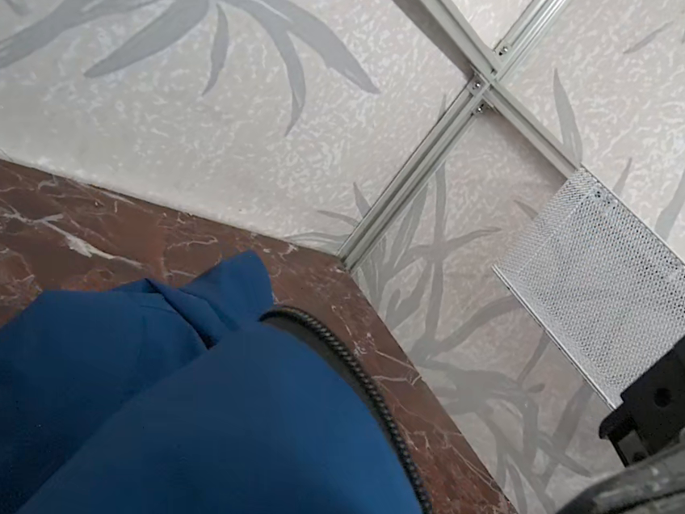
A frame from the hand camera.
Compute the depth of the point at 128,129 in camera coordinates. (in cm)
69.5 cm.
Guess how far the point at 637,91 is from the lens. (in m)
0.751 m.
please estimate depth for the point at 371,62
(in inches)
31.3 in.
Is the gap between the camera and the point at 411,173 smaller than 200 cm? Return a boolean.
True
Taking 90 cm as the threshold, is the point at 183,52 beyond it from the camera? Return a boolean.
False
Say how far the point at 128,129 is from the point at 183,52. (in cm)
10.2 cm.
